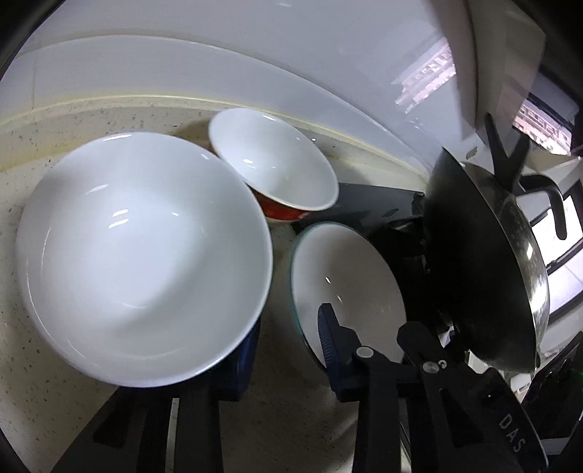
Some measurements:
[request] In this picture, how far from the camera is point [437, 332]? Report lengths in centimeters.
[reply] Approx. 18.9 cm.
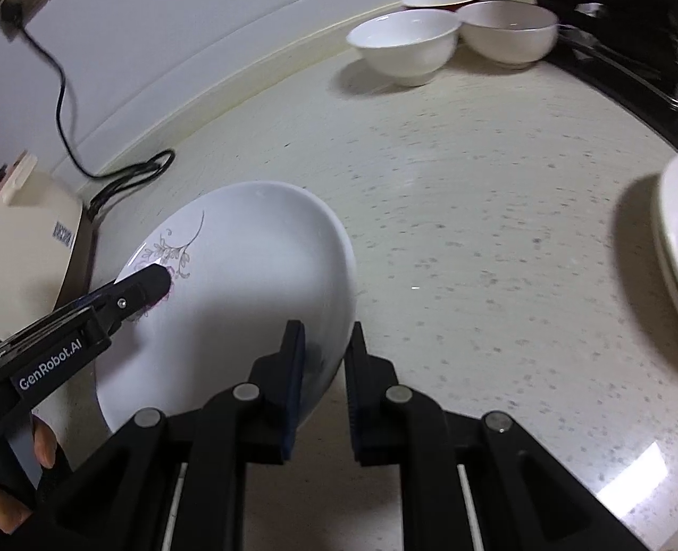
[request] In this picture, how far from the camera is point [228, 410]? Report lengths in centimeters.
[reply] Approx. 7.3 cm.
